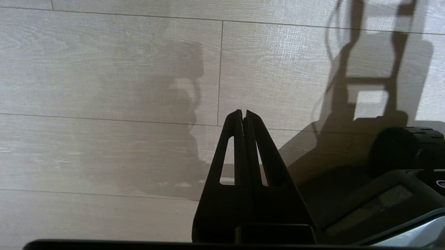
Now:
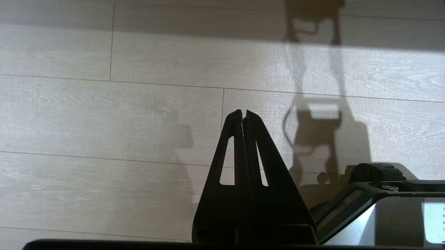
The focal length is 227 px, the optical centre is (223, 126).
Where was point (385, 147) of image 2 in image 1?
[432, 102]
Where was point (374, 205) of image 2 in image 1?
[428, 222]
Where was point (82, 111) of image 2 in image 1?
[27, 57]
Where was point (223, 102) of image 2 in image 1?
[222, 41]
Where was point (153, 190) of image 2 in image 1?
[141, 152]
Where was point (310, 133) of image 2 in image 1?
[338, 85]
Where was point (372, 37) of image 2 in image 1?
out of view
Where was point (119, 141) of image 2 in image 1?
[88, 96]
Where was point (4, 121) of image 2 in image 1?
out of view
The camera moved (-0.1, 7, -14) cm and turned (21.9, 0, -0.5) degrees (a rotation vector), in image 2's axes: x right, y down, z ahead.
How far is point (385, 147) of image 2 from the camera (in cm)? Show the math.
In image 1: (432, 102)
Lens distortion: small
Without the rotation = (432, 102) rotated by (-21.9, 0, 0.5) degrees = (439, 192)
Disparity in x = 439 − 385 = 54 px
Pixels from centre = 439 − 223 = 216 px
Depth = (focal length × move right − pixels from centre × move ahead) / disparity = (227 × (-0.1) − 216 × (-14)) / 54 = (-22.7 − (-3024)) / 54 = 3001.3 / 54 = 55.6 cm
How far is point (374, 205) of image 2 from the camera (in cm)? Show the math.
In image 1: (428, 222)
Lens distortion: small
Without the rotation = (428, 222) rotated by (-21.9, 0, 0.5) degrees = (488, 354)
Disparity in y = 354 − 205 = 149 px
Pixels from centre = 354 − 126 = 228 px
Depth = (focal length × move down − pixels from centre × move ahead) / disparity = (227 × 7 − 228 × (-14)) / 149 = (1589 − (-3192)) / 149 = 4781 / 149 = 32.1 cm
